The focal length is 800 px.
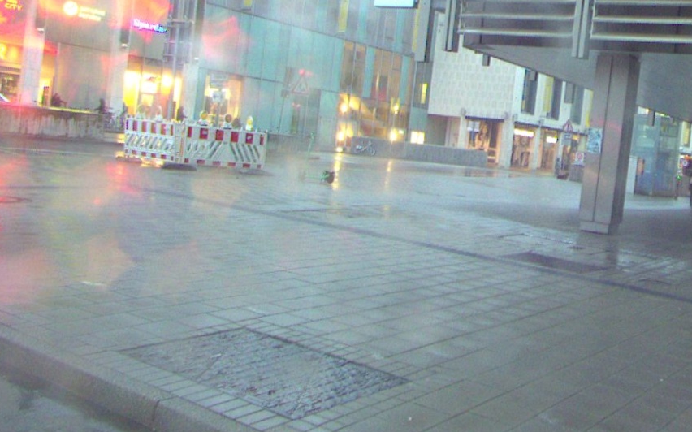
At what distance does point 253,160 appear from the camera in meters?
21.3

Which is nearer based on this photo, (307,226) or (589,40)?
(307,226)

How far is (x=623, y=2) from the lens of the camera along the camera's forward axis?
11.8 m

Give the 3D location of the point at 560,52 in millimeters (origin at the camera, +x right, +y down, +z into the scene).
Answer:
(3913, -2883, 14108)

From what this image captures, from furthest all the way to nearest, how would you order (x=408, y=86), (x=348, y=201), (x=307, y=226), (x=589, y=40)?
(x=408, y=86) > (x=348, y=201) > (x=589, y=40) > (x=307, y=226)

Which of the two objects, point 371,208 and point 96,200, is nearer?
point 96,200

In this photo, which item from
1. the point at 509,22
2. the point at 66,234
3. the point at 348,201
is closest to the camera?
the point at 66,234

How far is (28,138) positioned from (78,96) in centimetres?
2906

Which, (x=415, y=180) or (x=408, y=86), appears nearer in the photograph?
(x=415, y=180)

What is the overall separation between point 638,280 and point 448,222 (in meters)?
4.63

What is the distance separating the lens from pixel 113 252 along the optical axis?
8354mm

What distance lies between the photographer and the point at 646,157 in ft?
133

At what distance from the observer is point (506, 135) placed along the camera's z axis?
73.3m

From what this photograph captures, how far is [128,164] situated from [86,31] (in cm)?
3613

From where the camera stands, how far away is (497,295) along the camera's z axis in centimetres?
756

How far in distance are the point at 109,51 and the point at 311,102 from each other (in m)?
33.1

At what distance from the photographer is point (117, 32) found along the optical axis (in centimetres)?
5194

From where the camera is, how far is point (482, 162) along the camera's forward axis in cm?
6698

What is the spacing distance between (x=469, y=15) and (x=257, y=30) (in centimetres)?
5178

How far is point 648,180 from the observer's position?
4071 centimetres

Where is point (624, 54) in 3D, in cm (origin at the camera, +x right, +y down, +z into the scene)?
(482, -271, 1321)

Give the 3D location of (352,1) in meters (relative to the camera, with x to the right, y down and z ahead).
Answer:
(0.66, -17.95, 69.96)

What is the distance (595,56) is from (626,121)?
140cm
